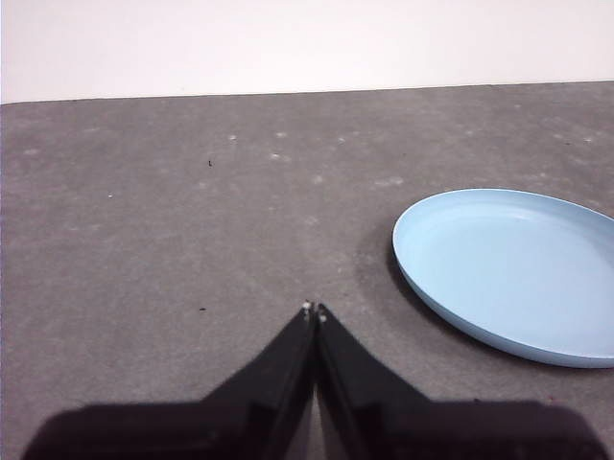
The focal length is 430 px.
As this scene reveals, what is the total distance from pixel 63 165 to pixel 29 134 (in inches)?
4.88

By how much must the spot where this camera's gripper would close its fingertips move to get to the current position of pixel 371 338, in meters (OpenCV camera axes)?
(0.037, 0.043, 0.149)

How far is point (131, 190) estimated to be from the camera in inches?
17.39

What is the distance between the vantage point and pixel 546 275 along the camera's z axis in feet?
1.089

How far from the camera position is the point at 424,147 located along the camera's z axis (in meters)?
0.561

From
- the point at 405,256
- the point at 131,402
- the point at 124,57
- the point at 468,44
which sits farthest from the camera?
the point at 468,44

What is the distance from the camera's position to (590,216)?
374 millimetres

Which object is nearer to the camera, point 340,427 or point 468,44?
point 340,427

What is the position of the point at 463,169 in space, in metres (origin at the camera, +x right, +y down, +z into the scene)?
(0.173, -0.072, 0.507)

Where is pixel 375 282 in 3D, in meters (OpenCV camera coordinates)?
(0.046, 0.039, 0.329)

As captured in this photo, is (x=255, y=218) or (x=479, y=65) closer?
(x=255, y=218)

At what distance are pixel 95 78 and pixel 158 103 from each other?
10.4 cm

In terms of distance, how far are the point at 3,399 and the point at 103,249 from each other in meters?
0.141

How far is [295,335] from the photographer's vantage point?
10.7 cm

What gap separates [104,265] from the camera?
336mm

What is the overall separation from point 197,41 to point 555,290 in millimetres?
615

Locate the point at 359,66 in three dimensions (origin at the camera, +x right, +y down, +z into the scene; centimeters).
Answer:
(7.7, -28.3, 75.1)

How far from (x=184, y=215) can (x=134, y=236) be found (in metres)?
0.050

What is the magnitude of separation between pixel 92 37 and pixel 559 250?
68.0 cm

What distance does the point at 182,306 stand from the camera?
0.302 metres

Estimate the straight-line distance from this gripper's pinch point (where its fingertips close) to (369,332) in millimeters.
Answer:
163

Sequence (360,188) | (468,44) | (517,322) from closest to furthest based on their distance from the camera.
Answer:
1. (517,322)
2. (360,188)
3. (468,44)

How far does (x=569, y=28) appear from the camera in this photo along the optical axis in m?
0.782

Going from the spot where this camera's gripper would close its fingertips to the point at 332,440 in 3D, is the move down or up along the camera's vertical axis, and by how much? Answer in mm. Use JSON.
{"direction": "down", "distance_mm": 19}

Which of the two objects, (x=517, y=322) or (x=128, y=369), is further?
(x=517, y=322)

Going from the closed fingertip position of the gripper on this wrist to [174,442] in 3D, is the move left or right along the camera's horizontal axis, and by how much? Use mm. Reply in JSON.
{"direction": "left", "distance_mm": 17}

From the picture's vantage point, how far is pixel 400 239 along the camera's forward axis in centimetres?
34.2
